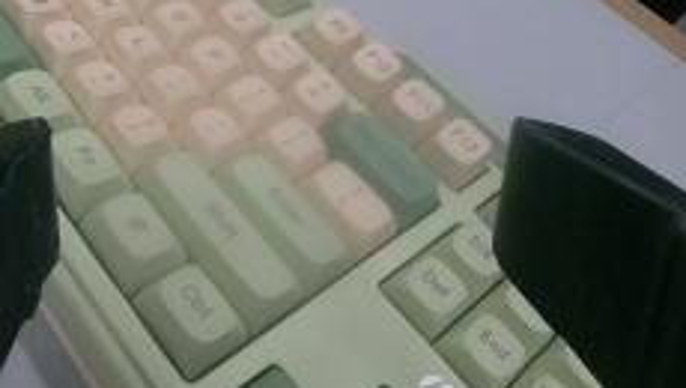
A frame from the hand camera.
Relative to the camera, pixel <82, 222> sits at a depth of 15.0 centimeters.
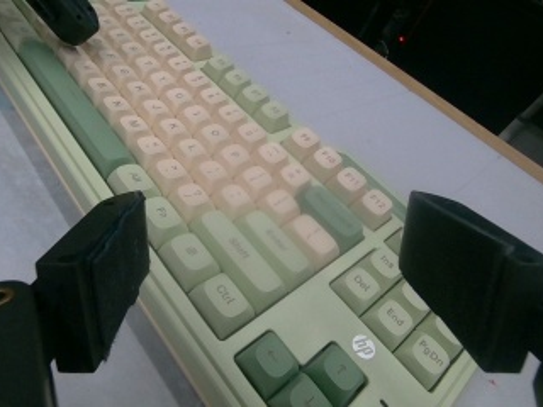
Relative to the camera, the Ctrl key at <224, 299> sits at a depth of 14.3 centimeters.
